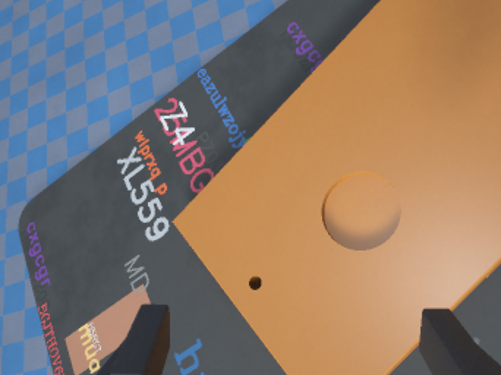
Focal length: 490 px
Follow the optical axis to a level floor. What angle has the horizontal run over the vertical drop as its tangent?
29 degrees
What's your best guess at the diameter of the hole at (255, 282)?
6 mm
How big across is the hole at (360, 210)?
31 mm
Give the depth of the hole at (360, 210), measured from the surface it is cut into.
4 mm
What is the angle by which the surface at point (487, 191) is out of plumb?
90 degrees
